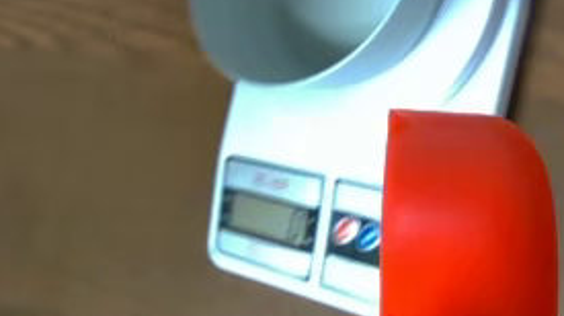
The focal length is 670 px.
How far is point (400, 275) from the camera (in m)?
0.105
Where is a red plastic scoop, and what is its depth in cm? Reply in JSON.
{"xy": [468, 247], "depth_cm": 10.6}
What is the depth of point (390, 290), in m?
0.105
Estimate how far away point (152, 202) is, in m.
0.426
